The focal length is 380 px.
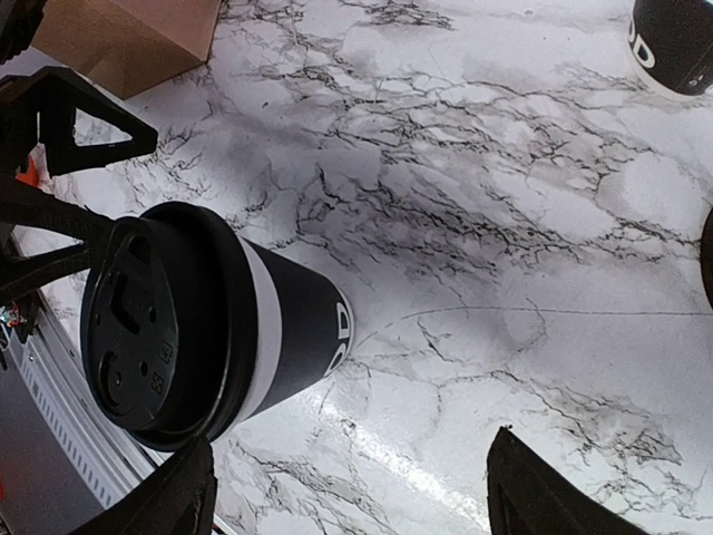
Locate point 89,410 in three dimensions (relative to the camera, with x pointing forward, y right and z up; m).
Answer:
(0.294, -0.248, -0.141)

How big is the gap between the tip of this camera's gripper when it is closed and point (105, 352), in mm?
91

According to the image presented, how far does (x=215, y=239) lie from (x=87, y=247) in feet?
0.214

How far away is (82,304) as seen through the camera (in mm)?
126

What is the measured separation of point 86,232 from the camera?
123 millimetres

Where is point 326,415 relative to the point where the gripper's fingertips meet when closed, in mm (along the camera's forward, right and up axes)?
(122, -13, -37)

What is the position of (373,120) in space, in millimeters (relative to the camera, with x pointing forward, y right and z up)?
(230, 16, 90)

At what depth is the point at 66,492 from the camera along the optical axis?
0.301 m

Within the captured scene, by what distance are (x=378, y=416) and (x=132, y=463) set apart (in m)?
0.233

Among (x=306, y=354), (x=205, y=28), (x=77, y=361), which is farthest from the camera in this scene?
(x=77, y=361)

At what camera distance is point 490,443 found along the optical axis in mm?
183

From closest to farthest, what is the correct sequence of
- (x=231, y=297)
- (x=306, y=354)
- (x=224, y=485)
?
(x=231, y=297), (x=306, y=354), (x=224, y=485)

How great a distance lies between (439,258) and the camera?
206mm

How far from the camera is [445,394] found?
195mm

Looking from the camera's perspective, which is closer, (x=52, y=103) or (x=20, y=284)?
(x=20, y=284)

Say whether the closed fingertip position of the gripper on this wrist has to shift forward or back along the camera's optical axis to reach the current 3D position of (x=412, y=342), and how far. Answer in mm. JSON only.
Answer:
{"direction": "forward", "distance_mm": 111}

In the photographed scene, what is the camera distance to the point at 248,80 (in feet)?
0.887

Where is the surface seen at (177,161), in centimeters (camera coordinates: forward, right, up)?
(28.4, -13.8, 8.4)

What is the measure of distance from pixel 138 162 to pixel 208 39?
12.8cm

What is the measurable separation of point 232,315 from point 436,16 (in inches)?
9.56

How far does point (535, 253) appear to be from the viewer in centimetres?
18.9

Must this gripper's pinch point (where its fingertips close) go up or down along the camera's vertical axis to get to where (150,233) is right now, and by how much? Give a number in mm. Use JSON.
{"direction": "up", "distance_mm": 61}

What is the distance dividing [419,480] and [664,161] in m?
0.235

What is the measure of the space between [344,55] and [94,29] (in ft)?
0.664

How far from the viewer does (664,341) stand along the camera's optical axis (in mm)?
157

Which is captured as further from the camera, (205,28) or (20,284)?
(205,28)
